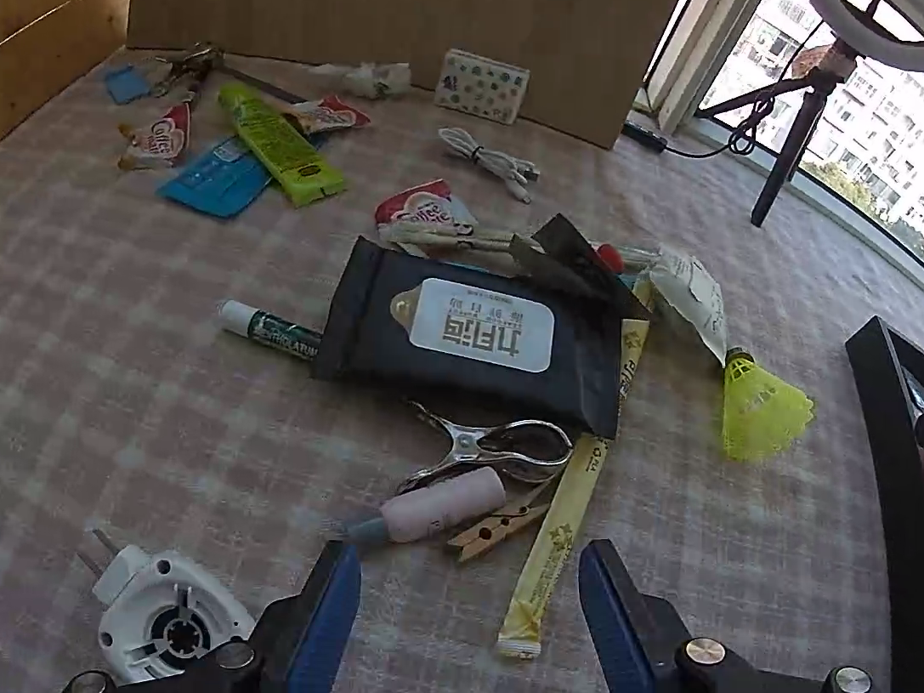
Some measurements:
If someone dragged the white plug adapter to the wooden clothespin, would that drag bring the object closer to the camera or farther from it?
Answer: farther
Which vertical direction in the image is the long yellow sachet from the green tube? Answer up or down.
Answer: down
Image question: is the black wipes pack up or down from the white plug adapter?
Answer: up
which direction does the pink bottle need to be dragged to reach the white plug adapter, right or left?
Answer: left
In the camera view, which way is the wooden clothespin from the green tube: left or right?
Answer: right
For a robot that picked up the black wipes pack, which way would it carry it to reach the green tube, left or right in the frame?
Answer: left
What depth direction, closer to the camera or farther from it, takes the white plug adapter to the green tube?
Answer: farther
